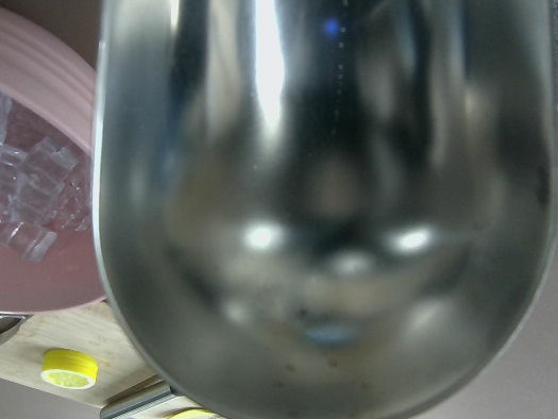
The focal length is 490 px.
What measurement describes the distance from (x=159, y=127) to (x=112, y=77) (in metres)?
0.02

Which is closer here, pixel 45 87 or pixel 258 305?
pixel 258 305

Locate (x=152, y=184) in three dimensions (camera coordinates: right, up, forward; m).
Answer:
(-0.030, 0.006, 0.114)

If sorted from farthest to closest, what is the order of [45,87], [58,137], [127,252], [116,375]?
[116,375] > [58,137] > [45,87] > [127,252]

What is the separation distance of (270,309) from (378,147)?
52 mm

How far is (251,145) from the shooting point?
4.86 inches

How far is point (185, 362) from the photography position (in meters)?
0.10

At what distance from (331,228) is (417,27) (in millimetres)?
60

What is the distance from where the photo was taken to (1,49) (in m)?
0.19

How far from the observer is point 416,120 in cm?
12.9

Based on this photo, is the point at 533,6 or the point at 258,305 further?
the point at 533,6

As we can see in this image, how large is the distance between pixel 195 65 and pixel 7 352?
544 mm

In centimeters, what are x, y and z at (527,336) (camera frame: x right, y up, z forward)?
(25.8, -13.2, 51.7)

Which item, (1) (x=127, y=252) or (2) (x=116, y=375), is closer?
(1) (x=127, y=252)

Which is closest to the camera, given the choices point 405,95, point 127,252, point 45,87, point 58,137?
point 127,252

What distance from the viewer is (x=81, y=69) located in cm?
23.0

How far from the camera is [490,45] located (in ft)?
0.42

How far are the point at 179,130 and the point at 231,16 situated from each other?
1.43 inches

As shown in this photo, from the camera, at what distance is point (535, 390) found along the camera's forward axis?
0.63 metres

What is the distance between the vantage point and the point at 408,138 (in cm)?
12.8

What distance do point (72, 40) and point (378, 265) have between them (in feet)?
0.77

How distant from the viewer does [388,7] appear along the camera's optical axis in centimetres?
13.4

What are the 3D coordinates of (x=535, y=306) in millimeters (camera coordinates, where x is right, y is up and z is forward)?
(243, -92, 471)
